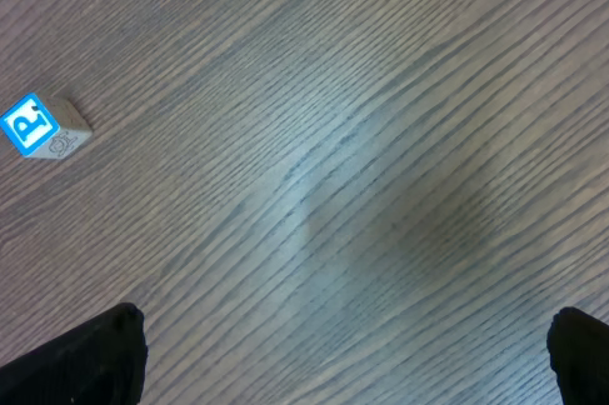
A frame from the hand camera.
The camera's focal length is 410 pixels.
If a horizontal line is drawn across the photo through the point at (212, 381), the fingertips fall above it.
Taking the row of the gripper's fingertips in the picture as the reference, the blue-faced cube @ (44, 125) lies above it.
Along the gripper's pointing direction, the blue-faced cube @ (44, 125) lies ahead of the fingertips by 17cm.
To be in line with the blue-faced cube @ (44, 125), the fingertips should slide 19cm left.
